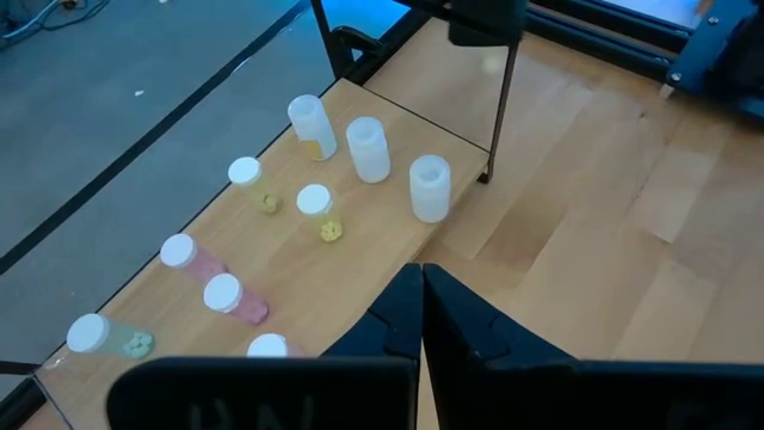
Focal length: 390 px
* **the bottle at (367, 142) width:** 1.3 in
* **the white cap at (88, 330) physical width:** 1.1 in
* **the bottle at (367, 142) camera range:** 12.8 in
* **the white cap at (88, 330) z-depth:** 10.8 in
